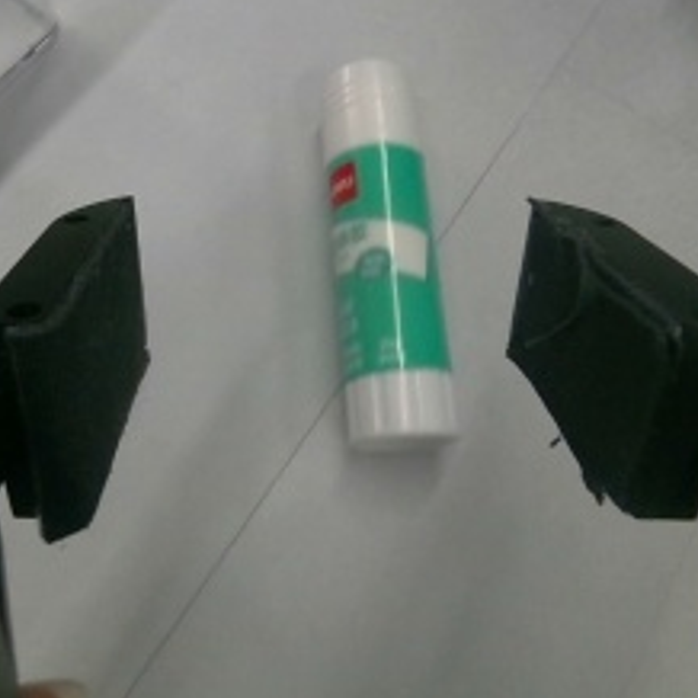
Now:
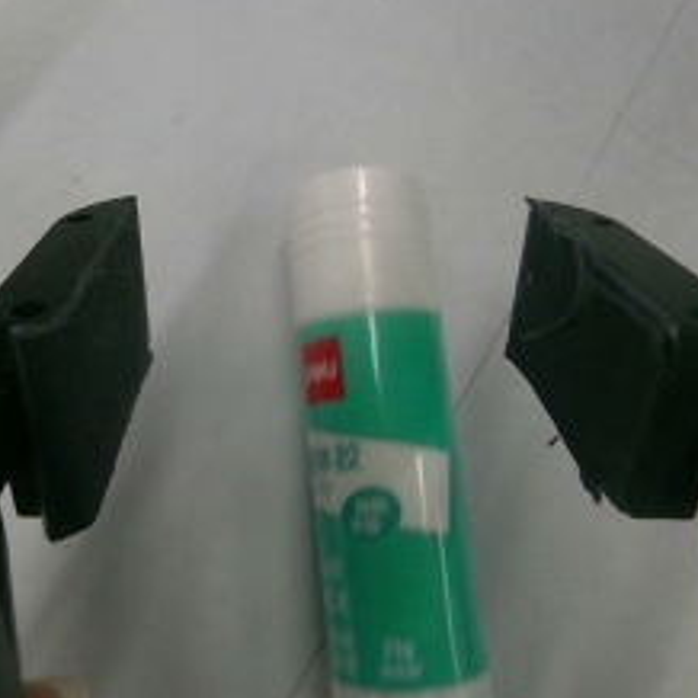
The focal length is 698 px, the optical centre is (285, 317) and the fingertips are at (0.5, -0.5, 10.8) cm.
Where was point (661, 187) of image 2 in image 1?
[589, 109]
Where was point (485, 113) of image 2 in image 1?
[461, 56]
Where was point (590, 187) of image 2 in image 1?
[537, 108]
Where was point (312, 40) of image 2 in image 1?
[339, 2]
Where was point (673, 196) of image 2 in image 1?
[599, 116]
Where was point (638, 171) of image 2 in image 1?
[573, 98]
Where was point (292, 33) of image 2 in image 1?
out of view
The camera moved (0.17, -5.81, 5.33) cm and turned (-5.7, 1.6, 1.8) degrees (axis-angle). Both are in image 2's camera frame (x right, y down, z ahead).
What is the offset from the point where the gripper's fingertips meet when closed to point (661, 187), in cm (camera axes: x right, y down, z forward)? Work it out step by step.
In image 1: (589, 109)
Lens distortion: small
With the camera's turn undone = (589, 109) rotated by (5.7, -1.6, -1.8) degrees = (569, 24)
Shift in y = 24 - 187 = -163 px
Pixels from centre = 24 - 317 = -293 px
Depth = (focal length · move down - pixels from centre · move ahead) / shift = (698 · (-5.81) - (-293) · 5.33) / (-163) = (-4055.38 - (-1561.69)) / (-163) = -2493.69 / (-163) = 15.3 cm
Right of the camera = (x - centre x) · depth / focal length = (661 - 285) · 15.3 / 698 = 8.2 cm
Down from the camera = (y - centre y) · depth / focal length = (187 - 317) · 15.3 / 698 = -2.8 cm
From the fingertips = (right, down, depth) - fingertips = (8.2, -2.8, 15.3) - (0.5, -0.5, 10.8) = (7.7, -2.3, 4.5) cm
Is that point where the fingertips would close? no
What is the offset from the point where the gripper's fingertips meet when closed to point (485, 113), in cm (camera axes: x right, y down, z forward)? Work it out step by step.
In image 1: (461, 56)
Lens distortion: small
With the camera's turn undone = (461, 56) rotated by (5.7, -1.6, -1.8) degrees = (438, -30)
Shift in y = -30 - 113 = -143 px
Pixels from centre = -30 - 317 = -347 px
Depth = (focal length · move down - pixels from centre · move ahead) / shift = (698 · (-5.81) - (-347) · 5.33) / (-143) = (-4055.38 - (-1849.51)) / (-143) = -2205.87 / (-143) = 15.4 cm
Right of the camera = (x - centre x) · depth / focal length = (485 - 285) · 15.4 / 698 = 4.4 cm
Down from the camera = (y - centre y) · depth / focal length = (113 - 317) · 15.4 / 698 = -4.5 cm
From the fingertips = (right, down, depth) - fingertips = (4.4, -4.5, 15.4) - (0.5, -0.5, 10.8) = (3.9, -4.0, 4.6) cm
Is that point where the fingertips would close? no
